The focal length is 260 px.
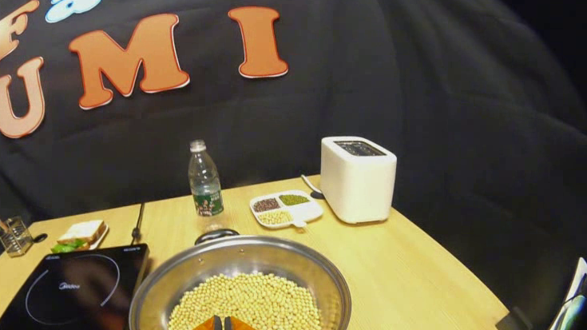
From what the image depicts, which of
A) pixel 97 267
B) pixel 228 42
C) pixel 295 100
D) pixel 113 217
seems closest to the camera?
pixel 97 267

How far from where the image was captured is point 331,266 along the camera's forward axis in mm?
312

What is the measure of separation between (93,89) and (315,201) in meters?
0.730

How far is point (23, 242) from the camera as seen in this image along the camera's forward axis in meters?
0.364

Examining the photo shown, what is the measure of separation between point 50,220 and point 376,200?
995 millimetres

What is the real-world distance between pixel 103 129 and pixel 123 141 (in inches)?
3.16

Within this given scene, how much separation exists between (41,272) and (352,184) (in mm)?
647

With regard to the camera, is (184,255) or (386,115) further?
(386,115)

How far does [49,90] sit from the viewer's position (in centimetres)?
49.4

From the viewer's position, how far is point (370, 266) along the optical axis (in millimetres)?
388

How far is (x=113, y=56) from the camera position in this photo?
562 millimetres

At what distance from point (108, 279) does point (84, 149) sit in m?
0.554

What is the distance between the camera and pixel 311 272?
324 millimetres

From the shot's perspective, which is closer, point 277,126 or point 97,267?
point 97,267

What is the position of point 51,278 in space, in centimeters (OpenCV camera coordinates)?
(-40.7, 21.0, 24.7)

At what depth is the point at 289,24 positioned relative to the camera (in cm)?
74.8

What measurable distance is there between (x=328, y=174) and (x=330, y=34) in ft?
1.915

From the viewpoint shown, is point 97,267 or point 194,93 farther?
point 194,93

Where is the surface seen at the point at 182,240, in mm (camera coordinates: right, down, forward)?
(-235, 181, 487)

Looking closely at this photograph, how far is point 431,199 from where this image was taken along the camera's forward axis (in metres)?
0.817

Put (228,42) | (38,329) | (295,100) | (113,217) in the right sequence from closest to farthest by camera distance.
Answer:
(38,329) < (113,217) < (228,42) < (295,100)

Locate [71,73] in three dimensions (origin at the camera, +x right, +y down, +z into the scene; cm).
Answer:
(-62.5, -36.9, 51.7)

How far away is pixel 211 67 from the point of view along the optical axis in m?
0.700
